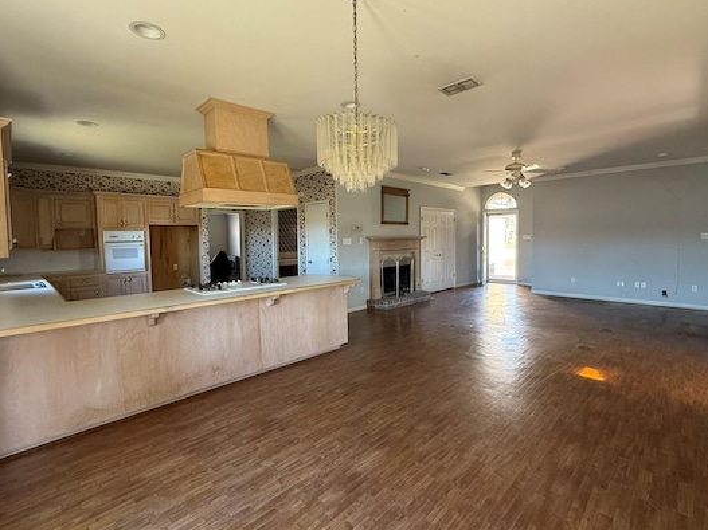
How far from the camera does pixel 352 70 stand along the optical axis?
2.72 meters

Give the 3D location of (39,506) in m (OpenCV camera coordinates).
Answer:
(-1.71, 1.31, 2.03)

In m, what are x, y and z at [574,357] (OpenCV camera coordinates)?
(2.53, 1.06, 4.06)

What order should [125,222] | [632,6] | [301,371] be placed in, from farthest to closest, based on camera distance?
[125,222]
[301,371]
[632,6]

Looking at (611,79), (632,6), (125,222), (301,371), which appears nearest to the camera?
(632,6)

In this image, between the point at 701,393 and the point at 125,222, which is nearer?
the point at 701,393

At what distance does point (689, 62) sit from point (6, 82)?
5312mm

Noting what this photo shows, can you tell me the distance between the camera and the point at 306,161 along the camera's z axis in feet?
20.0

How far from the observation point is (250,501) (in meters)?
2.02

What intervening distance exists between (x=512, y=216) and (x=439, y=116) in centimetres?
773

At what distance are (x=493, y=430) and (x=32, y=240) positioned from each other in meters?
6.97

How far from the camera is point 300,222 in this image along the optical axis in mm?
7176

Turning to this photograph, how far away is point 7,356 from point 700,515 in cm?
420

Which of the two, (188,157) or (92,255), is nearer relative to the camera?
(188,157)

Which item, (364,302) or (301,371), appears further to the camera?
(364,302)

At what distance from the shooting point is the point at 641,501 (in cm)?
193

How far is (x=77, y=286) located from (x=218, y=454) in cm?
500

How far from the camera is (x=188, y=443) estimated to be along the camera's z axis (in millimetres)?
2586

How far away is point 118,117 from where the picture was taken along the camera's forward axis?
3747 mm

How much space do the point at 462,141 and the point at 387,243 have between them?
116 inches

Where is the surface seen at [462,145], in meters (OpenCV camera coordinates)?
(1.56, -1.72, 5.00)

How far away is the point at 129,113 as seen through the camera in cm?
363

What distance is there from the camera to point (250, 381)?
3609 mm
